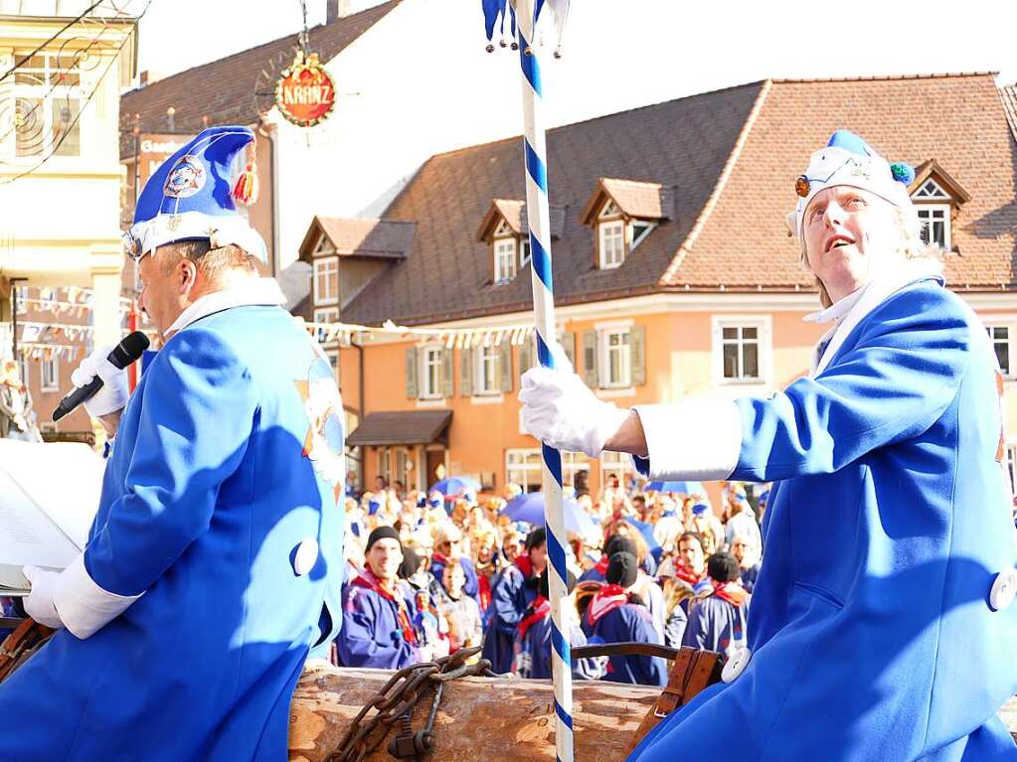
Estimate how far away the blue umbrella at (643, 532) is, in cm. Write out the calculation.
Opposite edges: (629, 516), (658, 549)
Actual span ~ 41.5 cm
Span in the image = sqrt((658 - 629)**2 + (549 - 516)**2) = 44 px
Focal length ~ 1610 px
Depth = focal length * actual span / span in the image = 1610 * 41.5 / 44 = 1518.5 cm
